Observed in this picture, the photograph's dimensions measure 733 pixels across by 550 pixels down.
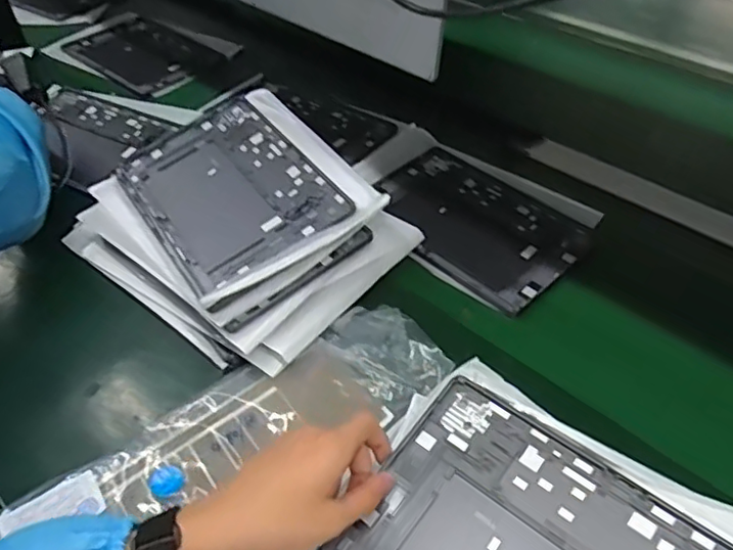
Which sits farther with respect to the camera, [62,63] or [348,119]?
[62,63]

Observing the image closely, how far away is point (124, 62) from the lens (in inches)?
40.43

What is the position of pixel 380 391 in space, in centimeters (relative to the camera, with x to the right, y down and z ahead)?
(1.3, 10.3, 54.6)

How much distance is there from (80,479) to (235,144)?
1.249 feet

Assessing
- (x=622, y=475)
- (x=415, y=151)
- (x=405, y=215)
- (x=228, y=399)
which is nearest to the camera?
(x=622, y=475)

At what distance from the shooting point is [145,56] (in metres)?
1.028

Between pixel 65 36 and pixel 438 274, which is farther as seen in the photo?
pixel 65 36

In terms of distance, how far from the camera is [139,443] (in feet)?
1.716

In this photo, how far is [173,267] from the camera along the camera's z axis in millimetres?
598

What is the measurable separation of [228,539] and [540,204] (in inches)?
21.13

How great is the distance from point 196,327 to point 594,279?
1.344 feet

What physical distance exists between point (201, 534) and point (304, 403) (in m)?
0.186

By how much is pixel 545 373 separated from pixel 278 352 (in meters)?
0.250

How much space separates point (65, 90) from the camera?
919 millimetres

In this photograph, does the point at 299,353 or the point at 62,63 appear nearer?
the point at 299,353

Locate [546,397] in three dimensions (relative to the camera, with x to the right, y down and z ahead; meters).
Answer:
(0.159, 0.108, 0.542)

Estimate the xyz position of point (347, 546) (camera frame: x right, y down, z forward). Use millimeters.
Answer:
(-13, 183, 413)

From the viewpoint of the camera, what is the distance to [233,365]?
1.868 ft

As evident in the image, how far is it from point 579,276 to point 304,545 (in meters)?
0.414

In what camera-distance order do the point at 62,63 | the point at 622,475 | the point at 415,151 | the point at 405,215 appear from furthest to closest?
the point at 62,63 → the point at 415,151 → the point at 405,215 → the point at 622,475

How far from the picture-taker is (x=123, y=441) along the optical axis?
52.6cm

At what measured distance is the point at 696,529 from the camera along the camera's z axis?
39.2cm

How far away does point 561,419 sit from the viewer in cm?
51.3
